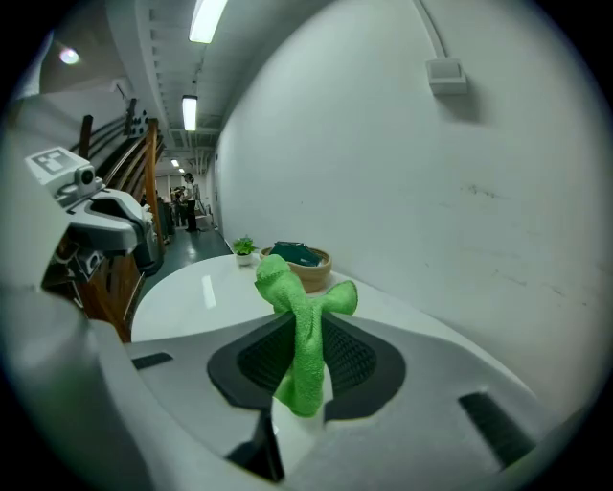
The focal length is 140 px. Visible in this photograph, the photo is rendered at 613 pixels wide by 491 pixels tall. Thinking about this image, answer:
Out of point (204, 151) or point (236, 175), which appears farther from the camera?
point (204, 151)

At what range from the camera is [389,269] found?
1.213ft

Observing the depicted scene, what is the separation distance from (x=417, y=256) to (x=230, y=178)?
2.099 meters

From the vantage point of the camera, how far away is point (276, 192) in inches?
31.16

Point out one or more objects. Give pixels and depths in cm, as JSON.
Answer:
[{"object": "cloth", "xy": [301, 336], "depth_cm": 9.9}]

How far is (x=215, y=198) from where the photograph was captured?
3.133 meters

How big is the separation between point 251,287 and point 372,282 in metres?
0.363

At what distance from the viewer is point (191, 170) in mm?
3616

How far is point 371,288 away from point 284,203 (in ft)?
1.864

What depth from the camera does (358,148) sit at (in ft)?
1.238

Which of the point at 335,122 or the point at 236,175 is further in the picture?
the point at 236,175

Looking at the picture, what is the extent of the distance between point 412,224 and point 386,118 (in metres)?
0.296

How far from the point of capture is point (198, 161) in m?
3.605

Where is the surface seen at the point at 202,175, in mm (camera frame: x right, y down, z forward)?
(-3492, -2176, 3927)

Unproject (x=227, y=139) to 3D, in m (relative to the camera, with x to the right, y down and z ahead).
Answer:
(-1.239, -1.575, 1.785)

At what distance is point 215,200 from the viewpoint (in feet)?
10.129

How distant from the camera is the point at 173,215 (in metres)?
3.064

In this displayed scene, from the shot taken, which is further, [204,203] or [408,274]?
[204,203]
